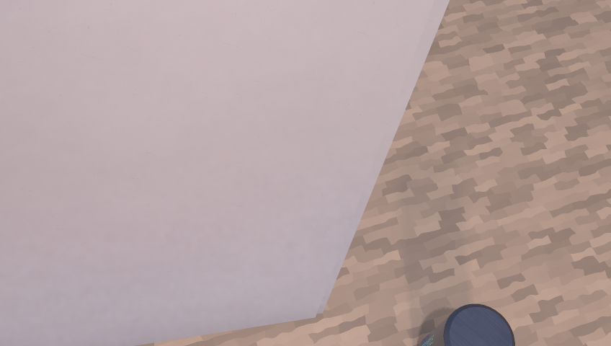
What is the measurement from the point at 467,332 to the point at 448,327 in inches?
0.68

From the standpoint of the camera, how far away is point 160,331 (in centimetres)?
64.9

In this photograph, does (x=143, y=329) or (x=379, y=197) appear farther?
(x=379, y=197)

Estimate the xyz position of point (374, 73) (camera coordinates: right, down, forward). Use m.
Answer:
(0.031, -0.045, 0.297)

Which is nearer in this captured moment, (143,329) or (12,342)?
(12,342)

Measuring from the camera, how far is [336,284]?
28.72 inches

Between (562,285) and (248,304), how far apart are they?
1.231 feet

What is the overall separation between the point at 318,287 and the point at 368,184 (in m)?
0.213

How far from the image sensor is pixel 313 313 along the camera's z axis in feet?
2.268

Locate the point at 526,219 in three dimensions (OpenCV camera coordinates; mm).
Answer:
(266, 56, 784)

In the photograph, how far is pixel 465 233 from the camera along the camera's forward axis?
0.770 metres

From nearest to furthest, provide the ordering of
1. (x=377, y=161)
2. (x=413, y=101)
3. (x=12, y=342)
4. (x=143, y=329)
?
(x=377, y=161) < (x=12, y=342) < (x=143, y=329) < (x=413, y=101)

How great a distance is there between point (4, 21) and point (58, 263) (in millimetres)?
247

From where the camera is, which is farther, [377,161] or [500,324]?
[500,324]

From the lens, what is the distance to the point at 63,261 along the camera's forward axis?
0.436 meters

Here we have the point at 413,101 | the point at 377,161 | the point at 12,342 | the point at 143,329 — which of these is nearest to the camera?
the point at 377,161

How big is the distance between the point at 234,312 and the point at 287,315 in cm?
7.0

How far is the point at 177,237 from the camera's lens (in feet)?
1.422

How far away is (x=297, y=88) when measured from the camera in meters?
0.297

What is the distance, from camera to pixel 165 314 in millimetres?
596

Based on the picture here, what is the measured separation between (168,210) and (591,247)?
22.61 inches

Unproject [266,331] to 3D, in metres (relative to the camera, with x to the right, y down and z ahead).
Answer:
(-0.041, 0.171, 0.700)

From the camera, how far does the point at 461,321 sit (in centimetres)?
59.6
